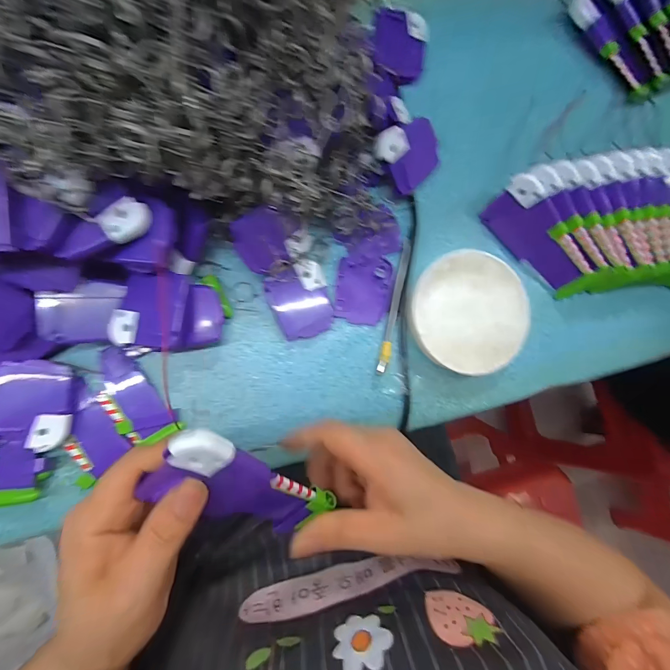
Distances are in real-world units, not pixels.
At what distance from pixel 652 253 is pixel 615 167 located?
0.288 feet

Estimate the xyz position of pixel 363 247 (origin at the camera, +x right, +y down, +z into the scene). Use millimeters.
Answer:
(26, -79, 306)

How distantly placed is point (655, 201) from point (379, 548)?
1.257 feet

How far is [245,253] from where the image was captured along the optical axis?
26.6cm

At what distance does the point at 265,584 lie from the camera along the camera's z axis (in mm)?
270

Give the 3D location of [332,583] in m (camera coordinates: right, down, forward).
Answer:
(-0.002, 0.191, 0.259)

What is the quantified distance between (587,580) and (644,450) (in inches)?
21.19

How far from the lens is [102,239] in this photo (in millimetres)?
217

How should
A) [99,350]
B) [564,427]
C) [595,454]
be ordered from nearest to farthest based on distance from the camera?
1. [99,350]
2. [595,454]
3. [564,427]

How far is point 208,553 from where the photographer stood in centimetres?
36.2

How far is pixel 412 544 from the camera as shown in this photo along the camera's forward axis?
0.648 feet

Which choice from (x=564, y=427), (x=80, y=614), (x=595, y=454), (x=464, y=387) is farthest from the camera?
(x=564, y=427)

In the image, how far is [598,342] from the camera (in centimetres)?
34.6

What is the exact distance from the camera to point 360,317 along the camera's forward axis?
30.4 centimetres

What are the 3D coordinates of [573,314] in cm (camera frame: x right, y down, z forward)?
(24.2, -2.1, 34.2)

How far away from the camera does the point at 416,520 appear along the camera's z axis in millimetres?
201

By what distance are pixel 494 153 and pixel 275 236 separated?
0.234 meters

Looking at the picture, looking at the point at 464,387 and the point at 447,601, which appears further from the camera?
the point at 464,387

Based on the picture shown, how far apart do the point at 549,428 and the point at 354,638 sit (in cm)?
116.6

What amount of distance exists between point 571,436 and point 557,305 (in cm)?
98.3

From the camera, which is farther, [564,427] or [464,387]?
[564,427]

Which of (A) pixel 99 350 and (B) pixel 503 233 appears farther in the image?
(B) pixel 503 233

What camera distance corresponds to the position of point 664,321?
35.2 centimetres
